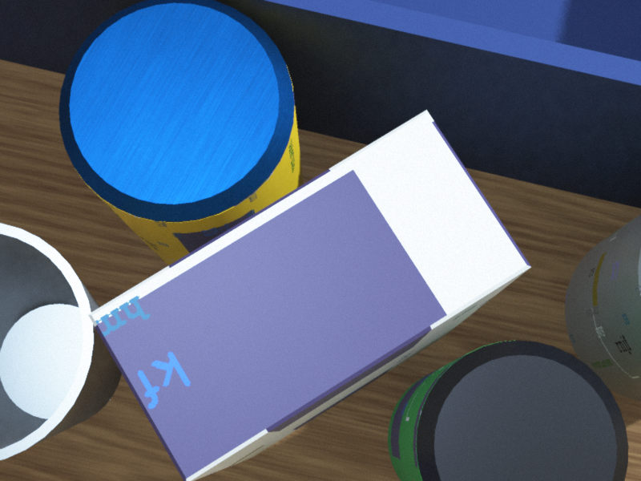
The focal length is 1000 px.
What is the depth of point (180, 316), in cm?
20.8
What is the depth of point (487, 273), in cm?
20.9
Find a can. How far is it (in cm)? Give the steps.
Pixel: (181, 121)
Edges: (81, 176), (281, 55)
Apparent size = sqrt((281 - 81)^2 + (176 - 55)^2) = 234 px
Real size: about 6.5 cm
Distance = focal length * real size / apparent size = 1000 * 6.5 / 234 = 27.8 cm
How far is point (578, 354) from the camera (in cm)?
37.5
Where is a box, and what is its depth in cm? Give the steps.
Pixel: (309, 299)
Edges: (139, 404), (483, 196)
Apparent size = sqrt((483 - 139)^2 + (404 - 196)^2) = 402 px
Real size: about 8.4 cm
Distance = focal length * real size / apparent size = 1000 * 8.4 / 402 = 20.9 cm
